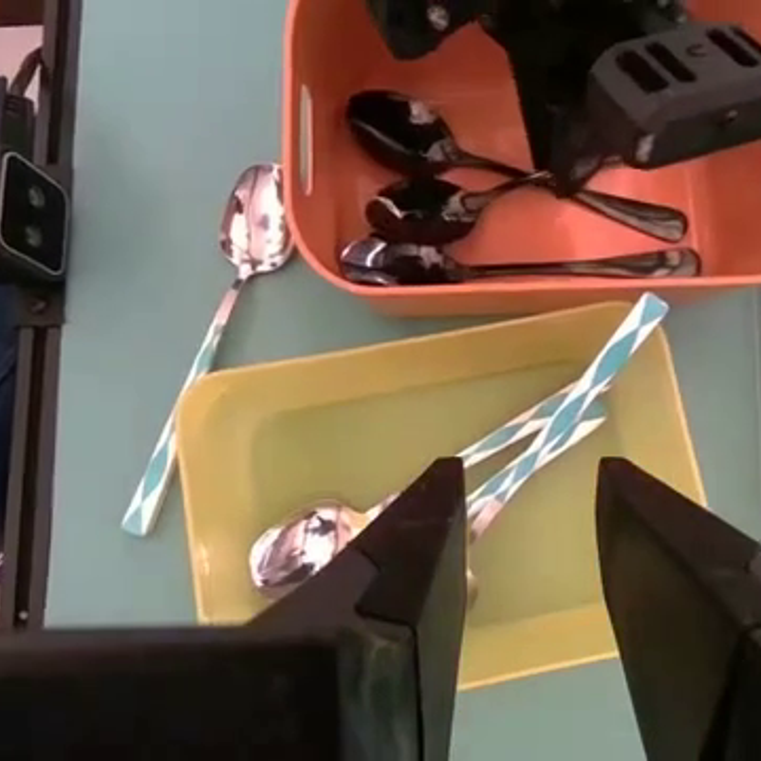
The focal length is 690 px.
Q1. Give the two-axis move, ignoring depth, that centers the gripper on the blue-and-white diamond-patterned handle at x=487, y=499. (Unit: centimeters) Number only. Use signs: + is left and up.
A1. [0.2, -9.2]

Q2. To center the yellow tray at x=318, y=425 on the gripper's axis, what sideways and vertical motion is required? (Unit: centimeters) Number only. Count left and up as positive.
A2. [7.6, -7.1]

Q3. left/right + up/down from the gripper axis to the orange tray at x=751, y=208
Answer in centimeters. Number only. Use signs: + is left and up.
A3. [-11.4, 2.1]

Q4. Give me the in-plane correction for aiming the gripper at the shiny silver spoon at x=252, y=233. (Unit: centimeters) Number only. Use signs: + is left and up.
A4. [10.8, 0.8]

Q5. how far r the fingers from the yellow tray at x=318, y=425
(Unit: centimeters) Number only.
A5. 21.1

